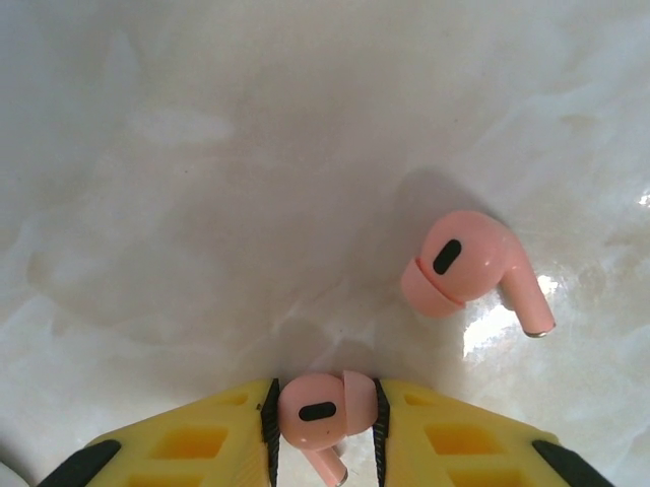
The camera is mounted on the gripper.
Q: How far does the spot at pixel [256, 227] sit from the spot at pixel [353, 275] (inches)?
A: Roughly 1 inch.
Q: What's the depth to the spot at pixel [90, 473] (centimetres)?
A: The spot at pixel [90, 473] sits about 6 centimetres away.
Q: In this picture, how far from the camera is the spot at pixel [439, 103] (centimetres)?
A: The spot at pixel [439, 103] sits about 7 centimetres away.
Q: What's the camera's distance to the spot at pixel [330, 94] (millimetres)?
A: It's 72 millimetres away.
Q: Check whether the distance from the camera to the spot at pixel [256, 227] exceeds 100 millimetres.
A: No
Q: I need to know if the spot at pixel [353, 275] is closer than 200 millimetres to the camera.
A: Yes
